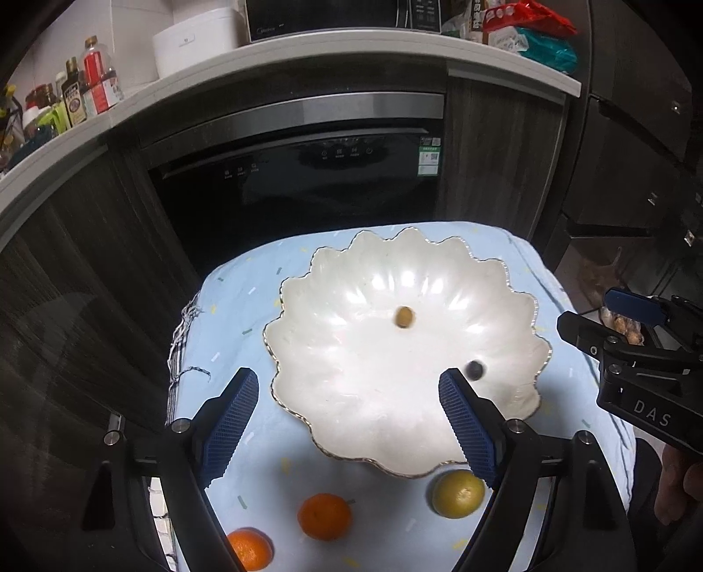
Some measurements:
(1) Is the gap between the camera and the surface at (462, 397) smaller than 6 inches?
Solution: yes
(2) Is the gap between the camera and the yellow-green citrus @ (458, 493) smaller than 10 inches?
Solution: yes
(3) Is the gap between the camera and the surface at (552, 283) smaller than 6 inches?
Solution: no
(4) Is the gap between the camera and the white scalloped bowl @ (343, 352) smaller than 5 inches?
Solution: no
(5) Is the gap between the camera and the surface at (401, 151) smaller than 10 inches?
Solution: no
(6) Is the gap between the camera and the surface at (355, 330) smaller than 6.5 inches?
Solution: no
